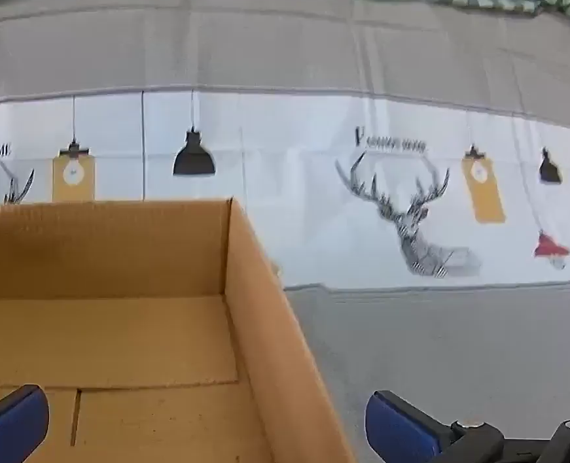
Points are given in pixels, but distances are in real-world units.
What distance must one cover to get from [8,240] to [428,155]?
0.602 m

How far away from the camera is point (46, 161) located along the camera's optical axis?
623mm

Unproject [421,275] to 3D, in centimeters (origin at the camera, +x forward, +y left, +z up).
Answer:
(64.2, -18.5, -5.6)

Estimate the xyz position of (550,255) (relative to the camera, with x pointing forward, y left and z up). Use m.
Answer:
(0.709, -0.430, -0.028)

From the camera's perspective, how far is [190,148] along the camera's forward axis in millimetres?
667

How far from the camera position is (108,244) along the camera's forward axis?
44.2 cm

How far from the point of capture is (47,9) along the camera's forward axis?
600 millimetres

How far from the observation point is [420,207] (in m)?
0.713

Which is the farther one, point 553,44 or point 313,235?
point 553,44

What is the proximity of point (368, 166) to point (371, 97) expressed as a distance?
11.1 centimetres

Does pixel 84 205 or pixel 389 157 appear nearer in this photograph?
pixel 84 205

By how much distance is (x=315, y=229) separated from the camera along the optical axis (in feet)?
2.198

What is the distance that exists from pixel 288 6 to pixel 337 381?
0.553 metres

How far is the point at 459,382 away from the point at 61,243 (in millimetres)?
402

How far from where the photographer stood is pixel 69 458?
0.923ft

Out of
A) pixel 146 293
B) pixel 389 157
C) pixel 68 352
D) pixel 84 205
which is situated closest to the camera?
pixel 68 352

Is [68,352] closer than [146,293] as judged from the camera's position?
Yes

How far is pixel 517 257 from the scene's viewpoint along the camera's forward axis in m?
0.694

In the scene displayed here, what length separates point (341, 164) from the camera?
70.5 centimetres

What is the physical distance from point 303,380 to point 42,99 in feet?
1.888

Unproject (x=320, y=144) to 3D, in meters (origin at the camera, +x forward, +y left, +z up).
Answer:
(0.704, -0.054, 0.126)

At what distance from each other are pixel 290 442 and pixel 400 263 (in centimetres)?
42.5

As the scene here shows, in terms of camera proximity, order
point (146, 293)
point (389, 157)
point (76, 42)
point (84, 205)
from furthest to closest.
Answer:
point (389, 157) > point (76, 42) > point (146, 293) > point (84, 205)
